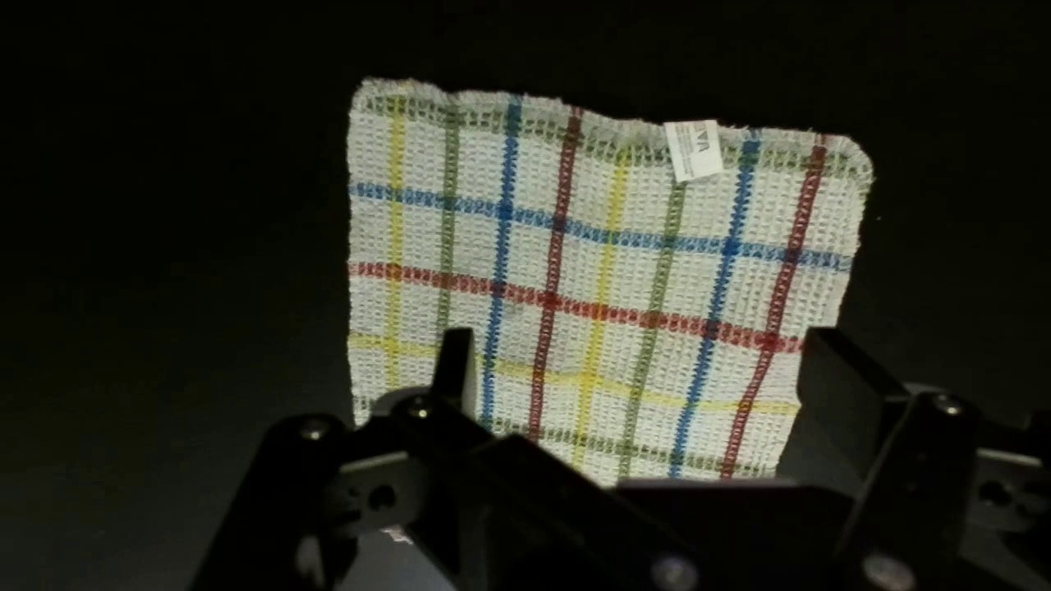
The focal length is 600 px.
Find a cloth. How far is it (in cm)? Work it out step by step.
Location: (640, 286)
Endpoints: (348, 262), (833, 324)
Size in pixels = sqrt((833 - 348)**2 + (324 - 262)**2) = 489 px
True size ~ 25.2 cm
Depth = focal length * true size / size in pixels = 600 * 25.2 / 489 = 30.9 cm
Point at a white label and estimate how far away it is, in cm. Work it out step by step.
Location: (691, 134)
Endpoints: (690, 122), (697, 177)
Size in pixels = sqrt((697 - 690)**2 + (177 - 122)**2) = 55 px
True size ~ 2.6 cm
Depth = focal length * true size / size in pixels = 600 * 2.6 / 55 = 28.4 cm
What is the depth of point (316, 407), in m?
0.37
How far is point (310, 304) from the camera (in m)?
0.34
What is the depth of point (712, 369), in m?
0.32
